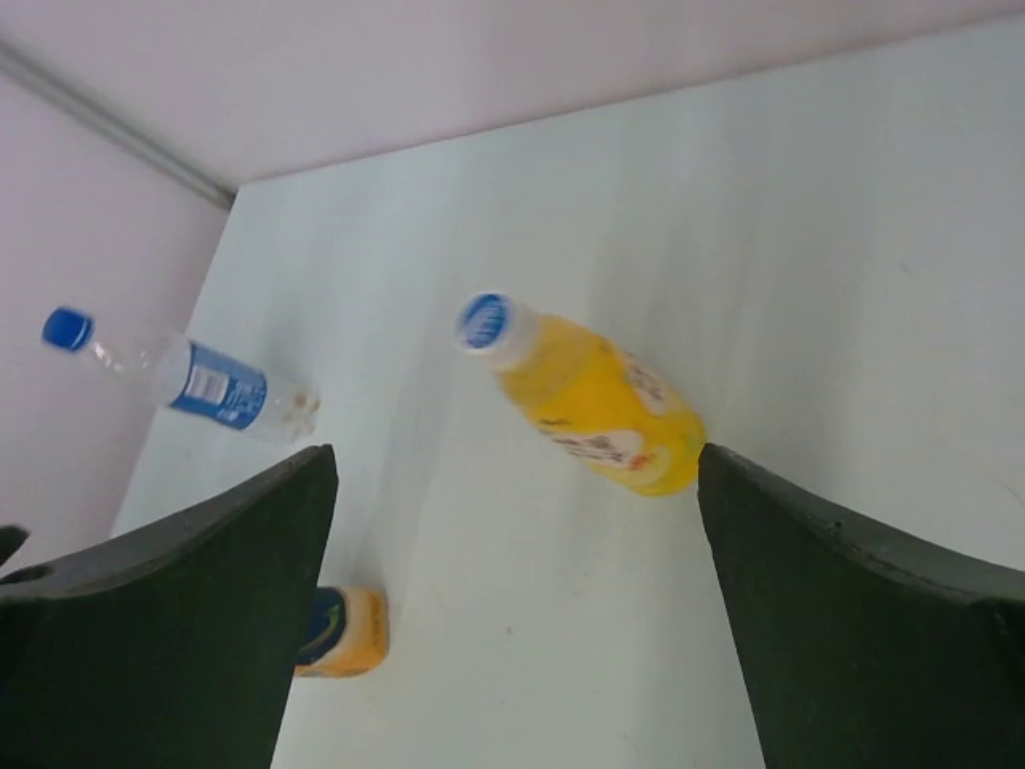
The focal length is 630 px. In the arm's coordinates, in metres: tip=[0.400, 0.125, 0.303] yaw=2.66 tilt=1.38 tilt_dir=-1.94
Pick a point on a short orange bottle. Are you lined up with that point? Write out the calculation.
Short orange bottle: pixel (345, 628)
Going straight down, the gripper lands at: (763, 598)
Error right in the image: about -0.288 m
Error up in the image: about -0.006 m
Image right, in the arm's axes = (cos(yaw), sin(yaw)) = (cos(2.66), sin(2.66)) = (-0.886, 0.463)
Image up, in the arm's axes = (-sin(yaw), cos(yaw)) = (-0.463, -0.886)
Move = error right * image right + error up * image up = -0.288 * (-0.886, 0.463) + (-0.006) * (-0.463, -0.886) = (0.258, -0.128) m
Target = tip + move = (0.400, 0.125) + (0.258, -0.128) = (0.658, -0.003) m
Distance to move = sqrt(0.258^2 + (-0.128)^2) = 0.288 m
Lined up (within 0.02 m)? 0.288 >= 0.02, so no
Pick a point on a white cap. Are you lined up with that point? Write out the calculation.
White cap: pixel (489, 321)
Going straight down, the gripper lands at: (763, 598)
Error right in the image: about -0.049 m
Error up in the image: about 0.088 m
Image right, in the arm's axes = (cos(yaw), sin(yaw)) = (cos(2.66), sin(2.66)) = (-0.886, 0.463)
Image up, in the arm's axes = (-sin(yaw), cos(yaw)) = (-0.463, -0.886)
Move = error right * image right + error up * image up = -0.049 * (-0.886, 0.463) + 0.088 * (-0.463, -0.886) = (0.003, -0.101) m
Target = tip + move = (0.400, 0.125) + (0.003, -0.101) = (0.403, 0.024) m
Distance to move = sqrt(0.003^2 + (-0.101)^2) = 0.101 m
Lined up (within 0.02 m)? 0.101 >= 0.02, so no
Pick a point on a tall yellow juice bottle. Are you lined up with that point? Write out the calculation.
Tall yellow juice bottle: pixel (601, 409)
Going straight down, the gripper lands at: (763, 598)
Error right in the image: about -0.035 m
Error up in the image: about 0.075 m
Image right, in the arm's axes = (cos(yaw), sin(yaw)) = (cos(2.66), sin(2.66)) = (-0.886, 0.463)
Image up, in the arm's axes = (-sin(yaw), cos(yaw)) = (-0.463, -0.886)
Move = error right * image right + error up * image up = -0.035 * (-0.886, 0.463) + 0.075 * (-0.463, -0.886) = (-0.004, -0.083) m
Target = tip + move = (0.400, 0.125) + (-0.004, -0.083) = (0.396, 0.042) m
Distance to move = sqrt((-0.004)^2 + (-0.083)^2) = 0.083 m
Lined up (within 0.02 m)? 0.083 >= 0.02, so no
